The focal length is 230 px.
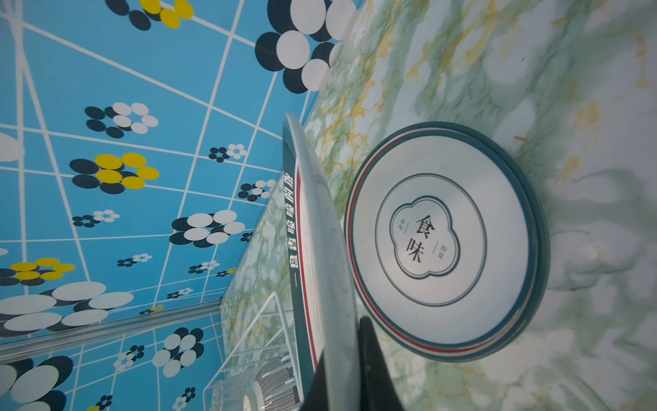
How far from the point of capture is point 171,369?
2.514ft

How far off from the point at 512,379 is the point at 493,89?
0.22 metres

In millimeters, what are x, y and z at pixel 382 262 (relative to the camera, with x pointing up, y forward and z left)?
(-67, 260, -40)

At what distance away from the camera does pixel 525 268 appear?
15.1 centimetres

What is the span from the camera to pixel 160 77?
0.34m

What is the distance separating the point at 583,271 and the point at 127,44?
52.8 centimetres

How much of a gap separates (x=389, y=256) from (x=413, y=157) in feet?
0.34

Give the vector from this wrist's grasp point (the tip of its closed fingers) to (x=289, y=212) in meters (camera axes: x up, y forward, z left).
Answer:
(0.040, 0.102, 0.048)

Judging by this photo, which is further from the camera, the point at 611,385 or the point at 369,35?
the point at 369,35

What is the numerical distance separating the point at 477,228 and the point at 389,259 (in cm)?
9.8

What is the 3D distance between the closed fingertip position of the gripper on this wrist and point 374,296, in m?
0.17

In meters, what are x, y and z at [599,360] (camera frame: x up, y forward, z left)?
(-0.097, 0.145, -0.160)

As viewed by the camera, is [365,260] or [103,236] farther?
[103,236]

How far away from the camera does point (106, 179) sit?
0.42 metres

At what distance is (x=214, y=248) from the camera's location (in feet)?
2.27

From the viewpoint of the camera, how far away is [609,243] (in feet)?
0.47

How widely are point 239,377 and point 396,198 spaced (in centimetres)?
47.2

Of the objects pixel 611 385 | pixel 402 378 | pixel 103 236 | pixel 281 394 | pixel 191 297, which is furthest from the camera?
pixel 191 297

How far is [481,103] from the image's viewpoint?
20.6 cm

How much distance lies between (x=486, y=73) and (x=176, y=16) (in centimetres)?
38.2

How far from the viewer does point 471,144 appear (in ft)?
0.59

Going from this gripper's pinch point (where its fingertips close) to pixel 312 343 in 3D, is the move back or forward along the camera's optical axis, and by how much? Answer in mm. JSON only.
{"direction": "forward", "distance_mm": 82}

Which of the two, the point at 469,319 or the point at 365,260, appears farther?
the point at 365,260

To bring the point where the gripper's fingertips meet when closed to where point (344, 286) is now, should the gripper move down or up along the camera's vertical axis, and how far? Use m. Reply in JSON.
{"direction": "up", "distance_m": 0.024}

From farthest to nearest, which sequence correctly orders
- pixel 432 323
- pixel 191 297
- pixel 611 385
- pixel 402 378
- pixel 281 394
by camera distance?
pixel 191 297 → pixel 402 378 → pixel 432 323 → pixel 611 385 → pixel 281 394

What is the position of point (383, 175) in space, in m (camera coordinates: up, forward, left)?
(0.025, 0.259, -0.041)

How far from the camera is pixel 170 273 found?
2.280 ft
